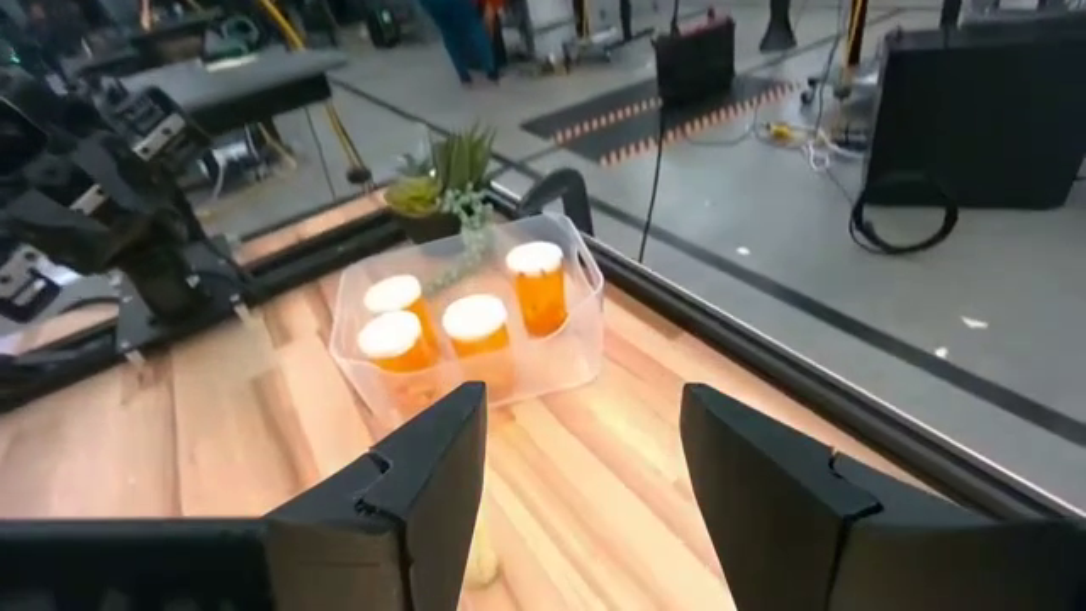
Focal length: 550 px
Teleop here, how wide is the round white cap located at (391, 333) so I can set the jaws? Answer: Just about 4.5 centimetres.
